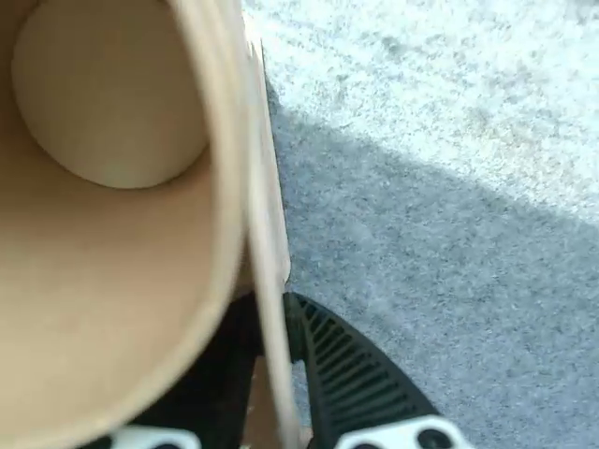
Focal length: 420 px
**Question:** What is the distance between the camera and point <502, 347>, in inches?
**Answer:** Maybe 9.6 in.

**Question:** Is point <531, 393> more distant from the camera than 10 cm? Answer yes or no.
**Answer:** Yes

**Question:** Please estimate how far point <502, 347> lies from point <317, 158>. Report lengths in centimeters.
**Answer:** About 15.3 cm apart.

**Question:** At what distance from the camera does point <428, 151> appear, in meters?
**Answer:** Close to 0.205 m.

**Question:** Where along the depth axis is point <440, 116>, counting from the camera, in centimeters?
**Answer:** It's 20.0 cm away.

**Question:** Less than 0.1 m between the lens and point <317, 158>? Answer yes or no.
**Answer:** No

